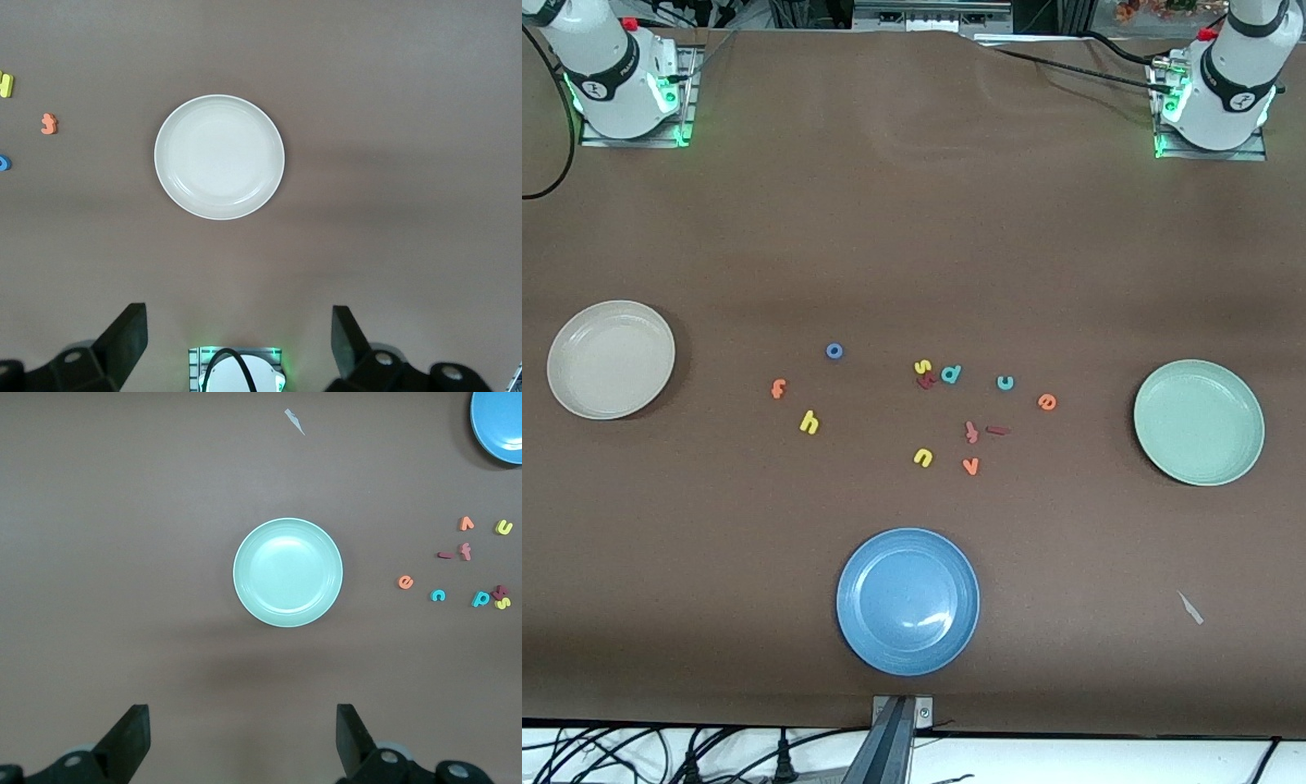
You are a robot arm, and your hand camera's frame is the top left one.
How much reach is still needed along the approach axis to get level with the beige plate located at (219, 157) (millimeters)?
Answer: 351 mm
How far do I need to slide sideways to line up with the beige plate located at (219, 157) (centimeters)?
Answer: 5.6 cm left
